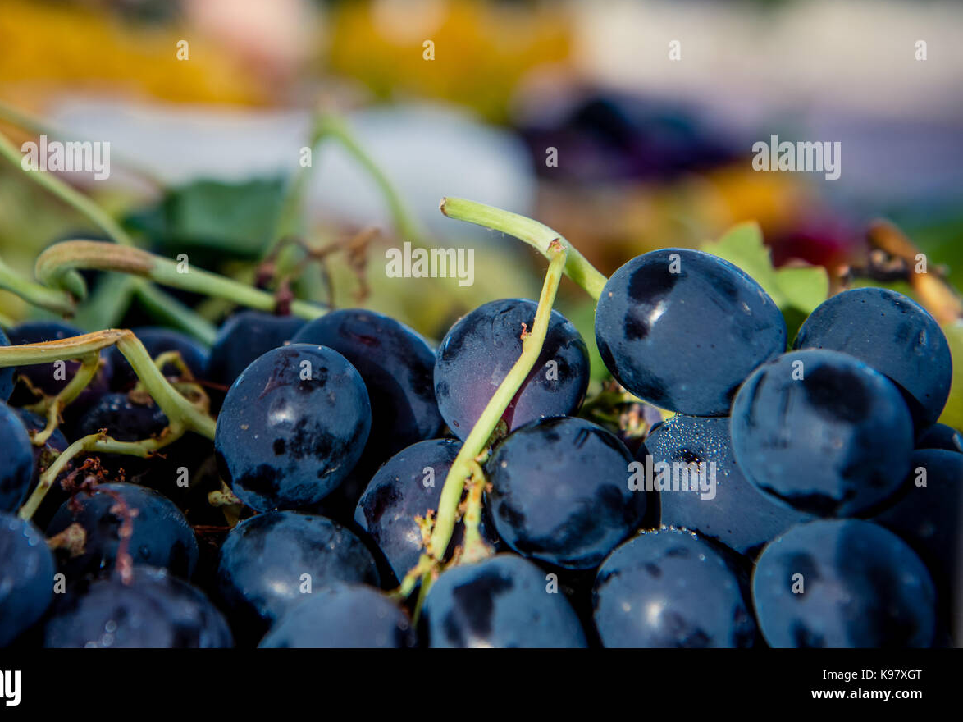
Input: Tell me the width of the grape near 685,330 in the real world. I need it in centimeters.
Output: 1.8 centimetres
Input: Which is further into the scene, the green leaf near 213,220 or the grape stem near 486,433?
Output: the green leaf
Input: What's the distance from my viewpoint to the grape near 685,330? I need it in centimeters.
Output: 12.0 centimetres
